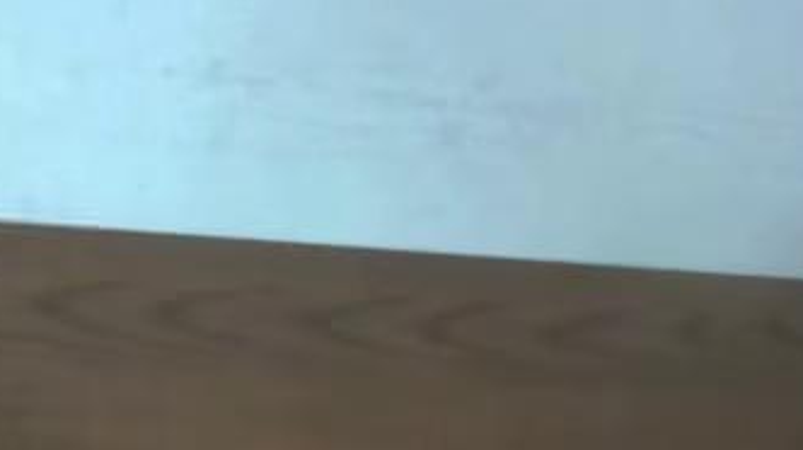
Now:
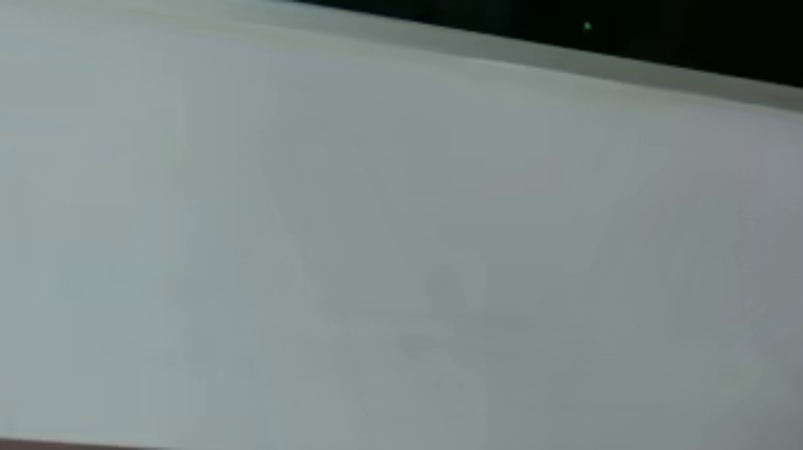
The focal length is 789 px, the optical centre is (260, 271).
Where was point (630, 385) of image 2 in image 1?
[678, 183]
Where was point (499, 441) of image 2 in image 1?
[530, 235]
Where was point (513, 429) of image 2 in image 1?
[547, 224]
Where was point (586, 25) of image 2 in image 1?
out of view
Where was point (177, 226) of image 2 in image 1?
[195, 8]
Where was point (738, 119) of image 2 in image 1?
out of view
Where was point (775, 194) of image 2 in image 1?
out of view
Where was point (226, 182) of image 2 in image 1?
out of view
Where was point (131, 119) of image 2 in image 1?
out of view
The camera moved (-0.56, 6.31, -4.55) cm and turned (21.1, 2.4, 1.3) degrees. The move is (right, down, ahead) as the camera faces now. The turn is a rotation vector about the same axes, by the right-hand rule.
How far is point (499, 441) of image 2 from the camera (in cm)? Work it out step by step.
Match in image 1: (530, 235)
Lens distortion: small
With the camera's turn undone = (530, 235) rotated by (-21.1, -2.4, -1.3) degrees = (509, 527)
Parallax in y = 527 - 441 = 86 px
Pixels from centre = 527 - 271 = 256 px
Depth = (focal length · move down - pixels from centre · move ahead) / parallax = (789 · 6.31 - 256 · (-4.55)) / 86 = (4978.59 - (-1164.8)) / 86 = 6143.39 / 86 = 71.4 cm
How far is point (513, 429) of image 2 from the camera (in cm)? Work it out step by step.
Match in image 1: (547, 224)
Lens distortion: small
With the camera's turn undone = (547, 224) rotated by (-21.1, -2.4, -1.3) degrees = (524, 515)
Parallax in y = 515 - 429 = 86 px
Pixels from centre = 515 - 271 = 244 px
Depth = (focal length · move down - pixels from centre · move ahead) / parallax = (789 · 6.31 - 244 · (-4.55)) / 86 = (4978.59 - (-1110.2)) / 86 = 6088.79 / 86 = 70.8 cm
